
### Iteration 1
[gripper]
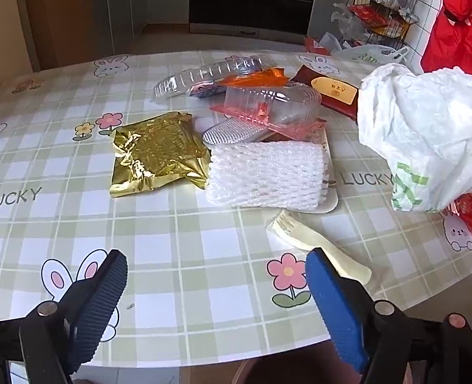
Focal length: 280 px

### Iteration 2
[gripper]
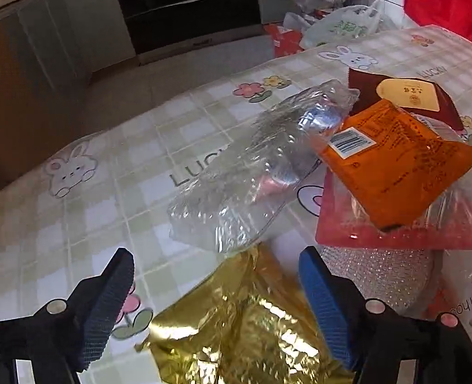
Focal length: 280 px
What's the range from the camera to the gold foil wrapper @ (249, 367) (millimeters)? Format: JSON {"answer_mm": 137}
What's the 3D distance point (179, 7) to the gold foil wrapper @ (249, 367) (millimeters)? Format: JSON {"answer_mm": 1908}
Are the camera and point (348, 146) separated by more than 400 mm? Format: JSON {"answer": false}
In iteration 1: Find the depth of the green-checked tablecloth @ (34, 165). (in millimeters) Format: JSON {"answer_mm": 304}
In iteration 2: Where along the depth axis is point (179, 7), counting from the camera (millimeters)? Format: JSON {"answer_mm": 1502}
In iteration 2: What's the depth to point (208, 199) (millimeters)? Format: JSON {"answer_mm": 169}
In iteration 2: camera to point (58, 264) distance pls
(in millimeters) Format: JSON {"answer_mm": 221}
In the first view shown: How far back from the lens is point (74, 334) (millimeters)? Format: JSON {"answer_mm": 64}
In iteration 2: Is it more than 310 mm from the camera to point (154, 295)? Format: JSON {"answer": false}
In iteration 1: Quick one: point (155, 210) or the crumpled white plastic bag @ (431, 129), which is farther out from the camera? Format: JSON {"answer": "point (155, 210)"}
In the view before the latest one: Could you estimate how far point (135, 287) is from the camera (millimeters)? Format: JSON {"answer_mm": 231}
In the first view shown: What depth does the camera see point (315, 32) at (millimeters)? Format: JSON {"answer_mm": 1833}
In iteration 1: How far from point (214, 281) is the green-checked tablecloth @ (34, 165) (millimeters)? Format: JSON {"answer_mm": 280}
